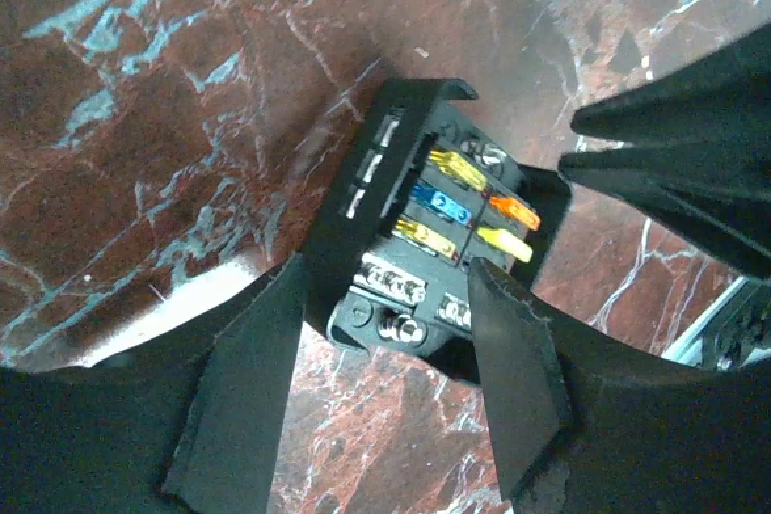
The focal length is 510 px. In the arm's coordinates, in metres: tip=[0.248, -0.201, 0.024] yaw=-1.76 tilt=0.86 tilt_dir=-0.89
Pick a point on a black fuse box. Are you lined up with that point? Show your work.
Black fuse box: at (426, 196)
Spot straight below the gripper: (361, 259)
Error right in the picture ≈ 0.027 m
Error up in the picture ≈ 0.015 m
Picture right, in the arm's axes = (cos(yaw), sin(yaw)) = (cos(-1.76), sin(-1.76)) = (-0.188, -0.982)
Picture up, in the arm's axes = (-sin(yaw), cos(yaw)) = (0.982, -0.188)
Move = error right * picture right + error up * picture up = 0.027 * (-0.188, -0.982) + 0.015 * (0.982, -0.188) = (0.010, -0.029) m
New position = tip + move = (0.248, -0.201) + (0.010, -0.029) = (0.258, -0.230) m
Distance to move = sqrt(0.010^2 + (-0.029)^2) = 0.031 m
Lined up (within 0.02 m)? 0.031 >= 0.02, so no
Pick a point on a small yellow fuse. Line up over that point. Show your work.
Small yellow fuse: at (415, 231)
Spot straight below the gripper: (361, 259)
Error right in the picture ≈ 0.020 m
Error up in the picture ≈ 0.005 m
Picture right, in the arm's axes = (cos(yaw), sin(yaw)) = (cos(-1.76), sin(-1.76)) = (-0.188, -0.982)
Picture up, in the arm's axes = (-sin(yaw), cos(yaw)) = (0.982, -0.188)
Move = error right * picture right + error up * picture up = 0.020 * (-0.188, -0.982) + 0.005 * (0.982, -0.188) = (0.001, -0.021) m
New position = tip + move = (0.248, -0.201) + (0.001, -0.021) = (0.249, -0.222) m
Distance to move = sqrt(0.001^2 + (-0.021)^2) = 0.021 m
Lined up before the move (within 0.02 m)? 0.021 >= 0.02, so no
